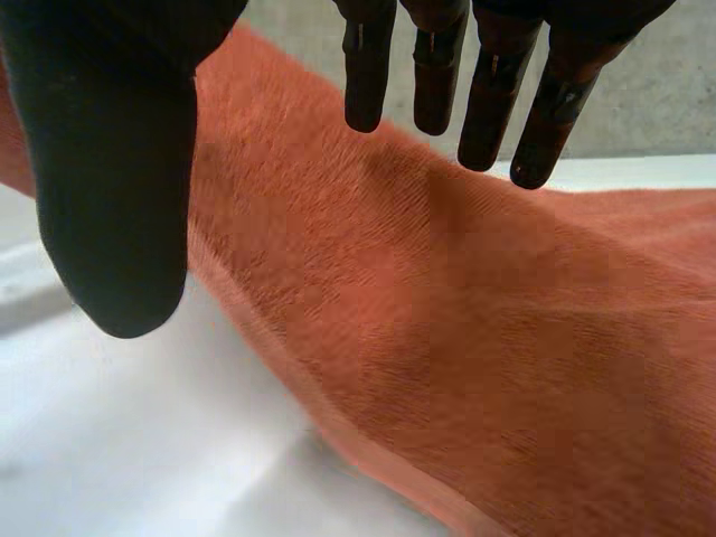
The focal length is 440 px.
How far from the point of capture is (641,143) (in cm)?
57.1

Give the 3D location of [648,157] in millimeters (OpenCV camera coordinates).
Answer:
(382, -140, 567)

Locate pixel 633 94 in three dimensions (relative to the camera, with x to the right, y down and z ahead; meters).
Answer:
(0.356, -0.217, 0.556)

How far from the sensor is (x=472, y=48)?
63.9cm

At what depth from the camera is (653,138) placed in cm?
56.1

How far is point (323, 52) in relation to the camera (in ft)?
2.550

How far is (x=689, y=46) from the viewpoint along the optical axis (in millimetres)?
511

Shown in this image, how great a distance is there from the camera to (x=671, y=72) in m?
0.527

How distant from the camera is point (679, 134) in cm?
54.5

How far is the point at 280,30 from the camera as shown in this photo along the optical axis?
809mm

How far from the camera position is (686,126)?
1.769 ft

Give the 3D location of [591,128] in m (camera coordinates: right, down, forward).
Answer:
(0.323, -0.186, 0.595)
